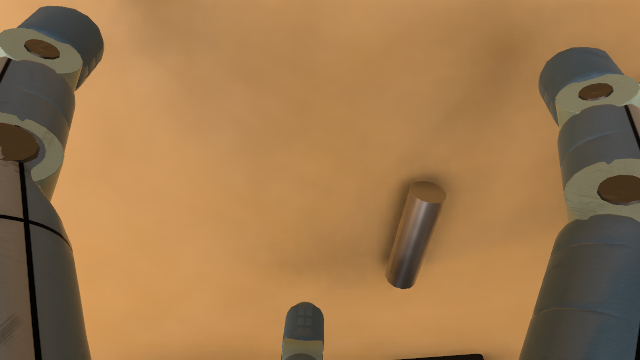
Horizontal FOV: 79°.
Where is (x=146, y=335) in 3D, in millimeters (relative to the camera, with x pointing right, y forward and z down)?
(-114, 254, 102)

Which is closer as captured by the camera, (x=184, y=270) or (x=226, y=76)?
(x=226, y=76)

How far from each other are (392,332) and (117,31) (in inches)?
8.57

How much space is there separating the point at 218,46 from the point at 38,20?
0.192ft

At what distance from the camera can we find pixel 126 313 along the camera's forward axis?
0.790ft

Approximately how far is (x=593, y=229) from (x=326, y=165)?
0.117m

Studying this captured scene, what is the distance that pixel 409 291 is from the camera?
220 mm

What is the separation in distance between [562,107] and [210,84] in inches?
4.67

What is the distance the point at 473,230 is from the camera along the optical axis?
19.1cm

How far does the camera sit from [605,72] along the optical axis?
9.3cm

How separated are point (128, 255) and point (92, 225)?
25 mm

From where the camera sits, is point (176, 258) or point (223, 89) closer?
point (223, 89)

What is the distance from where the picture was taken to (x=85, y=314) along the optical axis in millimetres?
243

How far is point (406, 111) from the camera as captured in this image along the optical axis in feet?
0.509

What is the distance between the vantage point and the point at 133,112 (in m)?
0.160

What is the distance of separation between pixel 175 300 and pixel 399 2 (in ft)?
0.661

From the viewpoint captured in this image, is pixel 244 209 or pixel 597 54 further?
pixel 244 209

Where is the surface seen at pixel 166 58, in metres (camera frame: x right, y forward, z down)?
(-0.058, 0.146, -0.046)

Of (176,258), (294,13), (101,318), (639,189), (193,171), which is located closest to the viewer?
(639,189)

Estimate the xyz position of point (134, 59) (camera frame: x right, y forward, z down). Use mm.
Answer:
(-70, 146, -46)

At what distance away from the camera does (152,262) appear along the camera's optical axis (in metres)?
0.213

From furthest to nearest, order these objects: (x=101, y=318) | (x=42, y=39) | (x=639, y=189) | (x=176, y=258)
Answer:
1. (x=101, y=318)
2. (x=176, y=258)
3. (x=42, y=39)
4. (x=639, y=189)

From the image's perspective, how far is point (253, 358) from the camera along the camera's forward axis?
26.6 centimetres
